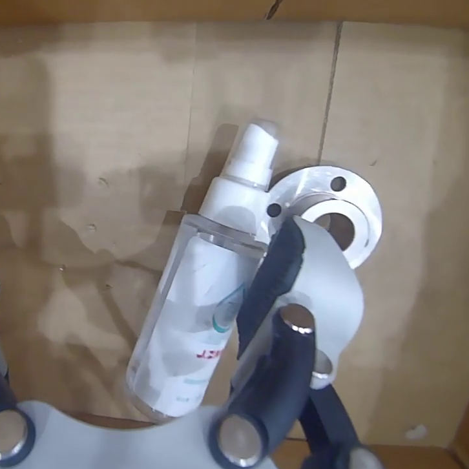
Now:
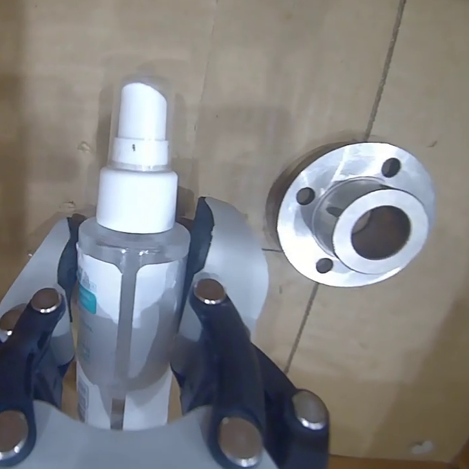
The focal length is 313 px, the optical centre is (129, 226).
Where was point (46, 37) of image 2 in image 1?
[71, 105]
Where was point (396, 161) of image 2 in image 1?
[342, 178]
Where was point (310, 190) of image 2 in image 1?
[277, 205]
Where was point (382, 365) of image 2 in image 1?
[363, 352]
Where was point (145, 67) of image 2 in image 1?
[142, 122]
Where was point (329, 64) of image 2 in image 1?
[282, 110]
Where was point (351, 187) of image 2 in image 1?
[308, 201]
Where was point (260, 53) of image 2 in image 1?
[228, 106]
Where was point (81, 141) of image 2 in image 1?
[99, 178]
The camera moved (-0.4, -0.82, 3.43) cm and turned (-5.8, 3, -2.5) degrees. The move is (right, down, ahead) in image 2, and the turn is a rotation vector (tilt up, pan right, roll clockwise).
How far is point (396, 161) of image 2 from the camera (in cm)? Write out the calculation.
In image 1: (342, 178)
Lens distortion: too large to triangulate
Depth ≈ 10.6 cm
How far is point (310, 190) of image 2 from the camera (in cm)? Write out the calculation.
In image 1: (277, 205)
Lens distortion: too large to triangulate
Depth ≈ 11.5 cm
